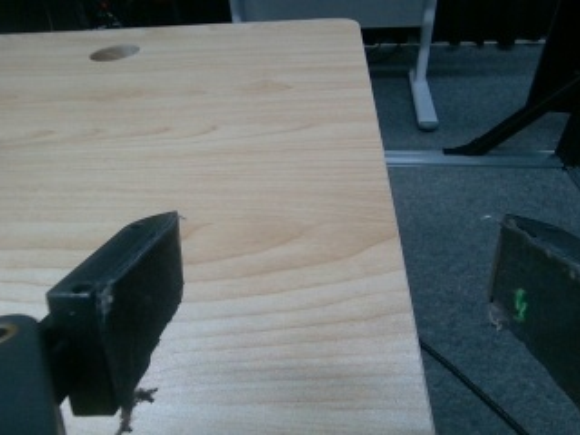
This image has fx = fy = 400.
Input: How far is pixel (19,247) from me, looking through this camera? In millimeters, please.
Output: 194 millimeters
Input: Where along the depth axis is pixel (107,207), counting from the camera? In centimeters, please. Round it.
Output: 21 centimeters
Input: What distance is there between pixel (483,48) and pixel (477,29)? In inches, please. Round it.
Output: 6 inches
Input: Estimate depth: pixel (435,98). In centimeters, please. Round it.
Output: 151 centimeters
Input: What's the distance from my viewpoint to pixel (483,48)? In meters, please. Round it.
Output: 1.88 meters
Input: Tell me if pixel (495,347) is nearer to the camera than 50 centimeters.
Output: no
